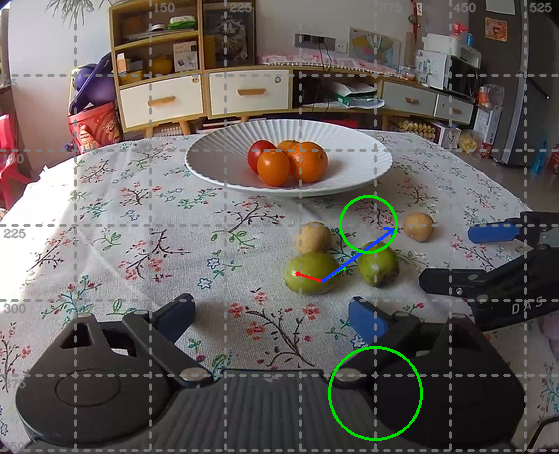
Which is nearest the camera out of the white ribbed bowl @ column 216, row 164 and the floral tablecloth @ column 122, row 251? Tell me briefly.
That would be the floral tablecloth.
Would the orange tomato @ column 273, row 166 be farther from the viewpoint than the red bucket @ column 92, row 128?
nope
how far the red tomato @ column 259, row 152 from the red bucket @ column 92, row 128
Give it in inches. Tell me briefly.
Approximately 41.7 inches.
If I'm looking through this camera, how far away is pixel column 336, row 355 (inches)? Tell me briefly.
About 5.0 inches from the camera.
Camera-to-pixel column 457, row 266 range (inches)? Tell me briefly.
Looks like 6.9 inches.
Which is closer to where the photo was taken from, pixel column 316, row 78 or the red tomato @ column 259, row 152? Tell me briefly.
Closer: the red tomato @ column 259, row 152
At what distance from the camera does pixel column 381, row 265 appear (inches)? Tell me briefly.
Approximately 5.8 inches.
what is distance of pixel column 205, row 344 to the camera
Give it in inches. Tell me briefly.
It's about 5.1 inches away.
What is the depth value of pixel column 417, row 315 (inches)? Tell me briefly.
Pixel column 417, row 315 sits about 5.5 inches away.
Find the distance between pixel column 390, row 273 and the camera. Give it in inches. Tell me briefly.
It's 5.8 inches away.
